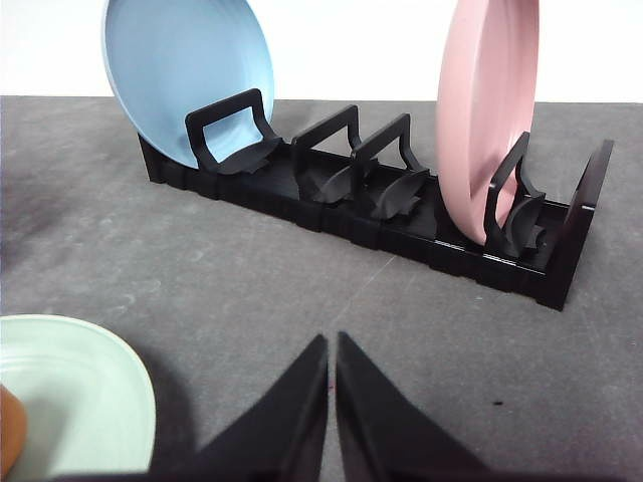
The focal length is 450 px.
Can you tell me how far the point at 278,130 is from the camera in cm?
59.8

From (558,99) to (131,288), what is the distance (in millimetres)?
629

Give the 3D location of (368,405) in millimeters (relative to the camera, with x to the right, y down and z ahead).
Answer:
(7, 31, 86)

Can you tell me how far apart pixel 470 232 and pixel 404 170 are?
157 millimetres

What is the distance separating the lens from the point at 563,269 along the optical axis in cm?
29.3

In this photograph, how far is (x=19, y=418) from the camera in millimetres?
214

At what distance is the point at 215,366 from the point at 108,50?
0.906 ft

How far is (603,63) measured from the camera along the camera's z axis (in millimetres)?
631

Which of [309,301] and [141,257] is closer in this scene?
[309,301]

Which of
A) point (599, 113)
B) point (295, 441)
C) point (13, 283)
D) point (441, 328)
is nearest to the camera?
point (295, 441)

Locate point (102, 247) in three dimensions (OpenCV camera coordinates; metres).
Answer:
(-0.187, 0.006, 0.376)

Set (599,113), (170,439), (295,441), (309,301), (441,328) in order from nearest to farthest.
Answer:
(295,441) → (170,439) → (441,328) → (309,301) → (599,113)

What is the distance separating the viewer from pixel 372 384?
95 millimetres

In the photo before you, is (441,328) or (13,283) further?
(13,283)

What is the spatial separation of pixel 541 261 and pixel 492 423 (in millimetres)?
150

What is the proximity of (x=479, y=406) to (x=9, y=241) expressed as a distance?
1.274ft

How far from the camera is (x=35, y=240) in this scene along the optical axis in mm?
386

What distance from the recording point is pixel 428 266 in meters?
0.35

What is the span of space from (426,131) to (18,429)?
51.3cm

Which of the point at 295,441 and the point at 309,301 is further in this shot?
the point at 309,301

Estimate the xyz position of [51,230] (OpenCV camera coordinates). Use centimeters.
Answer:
(-24.3, -0.8, 39.8)

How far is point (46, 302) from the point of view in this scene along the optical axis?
320 millimetres

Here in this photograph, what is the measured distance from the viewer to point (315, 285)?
330mm
